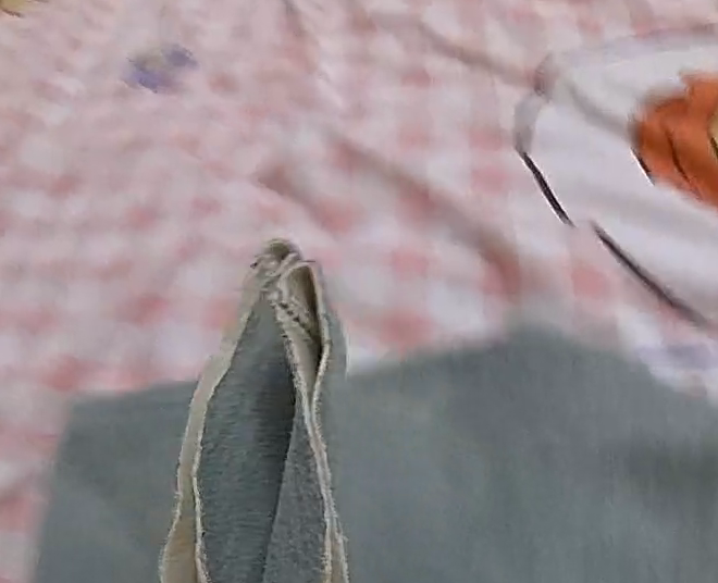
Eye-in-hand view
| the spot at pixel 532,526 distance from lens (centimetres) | 18.3 |
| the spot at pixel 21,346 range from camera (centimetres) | 29.3 |
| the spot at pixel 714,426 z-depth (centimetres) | 18.3 |
